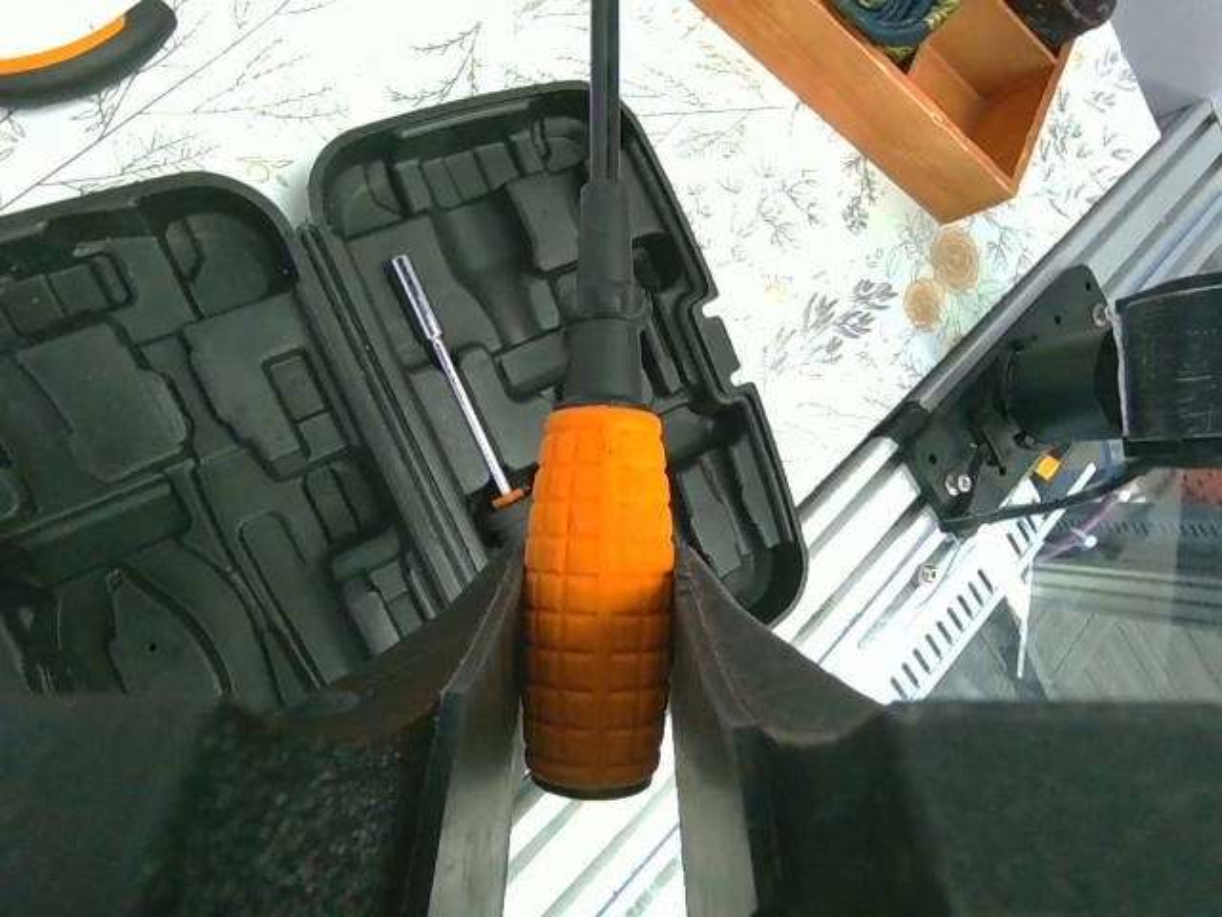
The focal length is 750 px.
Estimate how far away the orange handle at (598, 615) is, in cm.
12.0
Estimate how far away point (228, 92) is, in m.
0.280
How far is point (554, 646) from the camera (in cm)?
11.7
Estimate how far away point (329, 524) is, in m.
0.283
